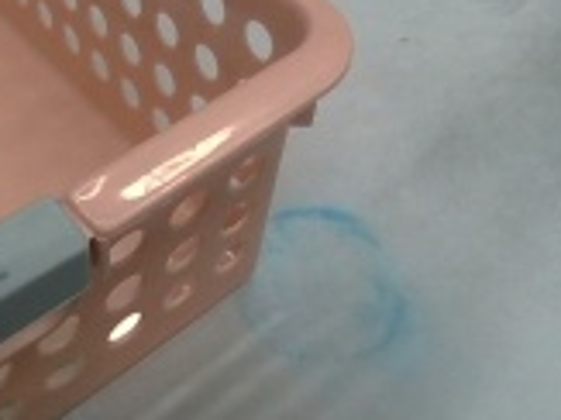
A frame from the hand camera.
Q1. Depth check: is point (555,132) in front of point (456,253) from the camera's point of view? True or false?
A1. False

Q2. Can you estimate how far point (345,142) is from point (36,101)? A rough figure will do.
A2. Roughly 0.10 metres

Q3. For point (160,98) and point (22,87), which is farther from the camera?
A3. Point (22,87)

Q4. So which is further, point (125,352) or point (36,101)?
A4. Point (36,101)

